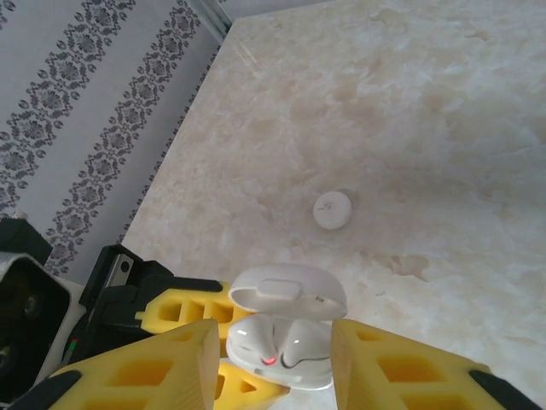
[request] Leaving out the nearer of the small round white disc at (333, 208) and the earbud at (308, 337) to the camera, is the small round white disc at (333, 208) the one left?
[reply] yes
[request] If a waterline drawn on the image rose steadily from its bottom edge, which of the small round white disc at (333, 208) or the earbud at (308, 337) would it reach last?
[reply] the small round white disc
